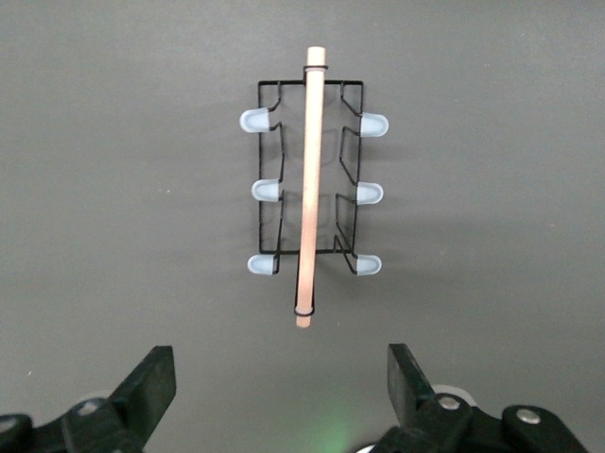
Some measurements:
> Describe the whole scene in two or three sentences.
A black wire frame with six pale, rounded tips along its sides lies on a plain grey surface, with a light wooden stick running lengthwise along its middle. Two black gripper fingers reach in from the bottom corners, and there is a faint green glow near the bottom edge.
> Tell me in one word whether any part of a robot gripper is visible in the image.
Yes
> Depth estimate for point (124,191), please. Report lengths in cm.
That's 49.0 centimetres.
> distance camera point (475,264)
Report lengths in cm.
52.7 centimetres, roughly.
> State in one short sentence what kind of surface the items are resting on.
They are on a plain, flat grey surface.
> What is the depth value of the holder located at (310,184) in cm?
32.0 centimetres, roughly.
